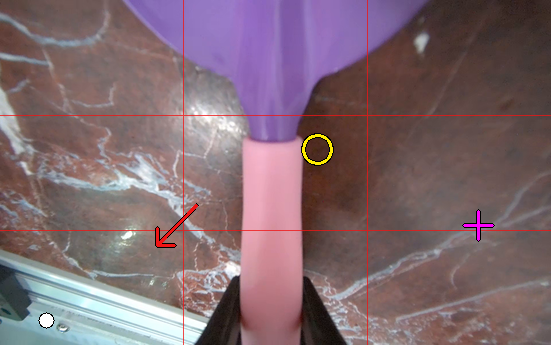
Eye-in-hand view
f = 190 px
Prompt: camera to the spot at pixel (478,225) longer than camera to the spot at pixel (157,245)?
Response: no

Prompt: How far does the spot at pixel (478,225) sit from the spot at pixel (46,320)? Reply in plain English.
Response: The spot at pixel (46,320) and the spot at pixel (478,225) are 31.5 cm apart.

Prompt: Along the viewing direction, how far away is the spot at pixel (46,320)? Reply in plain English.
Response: Measured from the camera, the spot at pixel (46,320) is 17.3 cm away.

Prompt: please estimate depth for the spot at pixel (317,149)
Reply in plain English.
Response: As far as I can tell, the spot at pixel (317,149) is 6.5 cm from the camera.

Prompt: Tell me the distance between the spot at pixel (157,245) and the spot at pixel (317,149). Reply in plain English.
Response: The distance separating the spot at pixel (157,245) and the spot at pixel (317,149) is roughly 9.7 cm.

